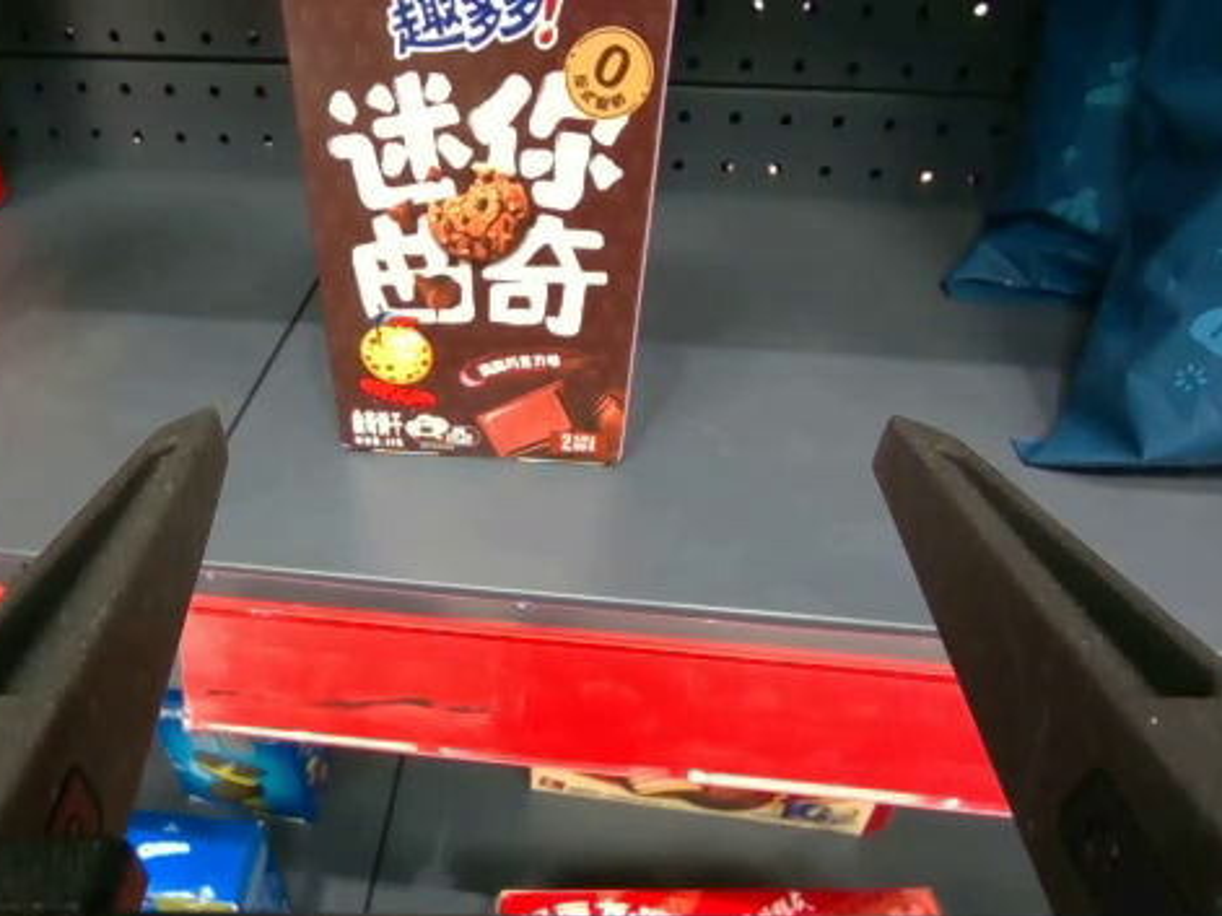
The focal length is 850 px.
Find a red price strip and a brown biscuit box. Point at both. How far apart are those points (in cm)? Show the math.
Red price strip: at (527, 688), depth ≈ 23.7 cm
Brown biscuit box: at (481, 221), depth ≈ 23.7 cm
Offset across the image ≈ 13.1 cm
Depth offset = 23.7 - 23.7 = 0.0 cm
Total distance = √(offset across the image² + depth offset²) = √(13.1² + 0.0²) = 13.1 cm
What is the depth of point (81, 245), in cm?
40.5
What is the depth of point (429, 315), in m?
0.26
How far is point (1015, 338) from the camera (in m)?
0.34
